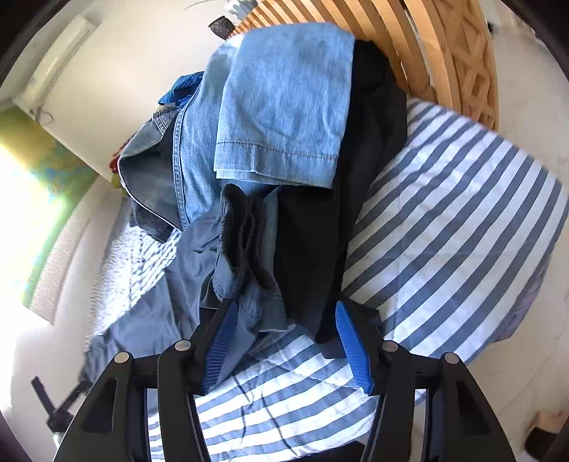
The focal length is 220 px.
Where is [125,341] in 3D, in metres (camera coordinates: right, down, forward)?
(-0.363, 0.218, 0.373)

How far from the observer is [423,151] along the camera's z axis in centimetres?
21.0

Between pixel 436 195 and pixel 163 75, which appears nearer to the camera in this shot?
pixel 436 195

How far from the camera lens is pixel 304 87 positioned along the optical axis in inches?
6.93

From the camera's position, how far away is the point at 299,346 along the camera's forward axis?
7.79 inches

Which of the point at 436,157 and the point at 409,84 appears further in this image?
the point at 409,84

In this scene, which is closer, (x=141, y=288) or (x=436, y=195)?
(x=436, y=195)

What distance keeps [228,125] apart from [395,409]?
22.9 centimetres

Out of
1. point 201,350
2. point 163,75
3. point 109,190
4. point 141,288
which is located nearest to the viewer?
point 201,350

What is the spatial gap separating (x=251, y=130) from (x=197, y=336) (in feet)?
0.587

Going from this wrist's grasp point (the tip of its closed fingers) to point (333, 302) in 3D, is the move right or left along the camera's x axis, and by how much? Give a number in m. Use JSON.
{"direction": "right", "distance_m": 0.038}

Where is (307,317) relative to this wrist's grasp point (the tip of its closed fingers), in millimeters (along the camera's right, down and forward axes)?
(17, 24, 49)

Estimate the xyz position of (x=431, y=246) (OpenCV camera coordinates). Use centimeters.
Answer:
(13.0, 0.1, 16.9)

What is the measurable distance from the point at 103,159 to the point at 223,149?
2.147 metres

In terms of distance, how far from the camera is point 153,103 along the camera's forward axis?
1336 mm

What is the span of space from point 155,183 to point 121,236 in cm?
86.7

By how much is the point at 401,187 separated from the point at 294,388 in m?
0.229

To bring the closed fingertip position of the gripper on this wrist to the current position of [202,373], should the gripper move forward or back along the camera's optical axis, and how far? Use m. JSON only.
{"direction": "back", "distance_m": 0.067}

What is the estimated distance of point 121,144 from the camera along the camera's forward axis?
1.426 metres

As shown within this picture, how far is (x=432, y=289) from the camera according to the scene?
15.4 cm

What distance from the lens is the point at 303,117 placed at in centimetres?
18.7

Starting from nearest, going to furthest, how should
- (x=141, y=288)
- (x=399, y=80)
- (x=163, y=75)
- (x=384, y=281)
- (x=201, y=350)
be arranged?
(x=201, y=350)
(x=384, y=281)
(x=399, y=80)
(x=141, y=288)
(x=163, y=75)

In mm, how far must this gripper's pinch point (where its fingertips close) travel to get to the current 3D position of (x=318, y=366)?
92

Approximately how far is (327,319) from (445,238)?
129mm

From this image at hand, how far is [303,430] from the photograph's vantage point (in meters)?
0.149

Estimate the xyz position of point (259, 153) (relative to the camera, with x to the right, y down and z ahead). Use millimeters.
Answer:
(-25, -84, 190)

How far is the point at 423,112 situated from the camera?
0.234 meters
